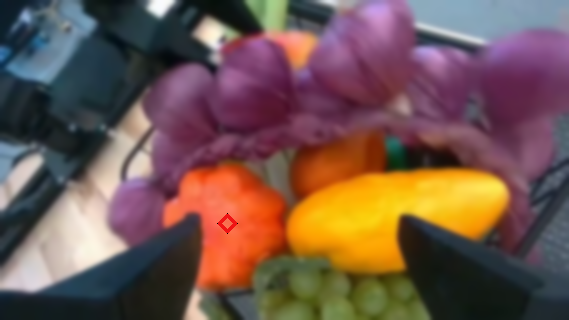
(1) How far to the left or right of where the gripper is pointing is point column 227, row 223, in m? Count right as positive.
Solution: -0.036
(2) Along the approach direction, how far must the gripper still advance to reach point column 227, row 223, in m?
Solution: 0.049
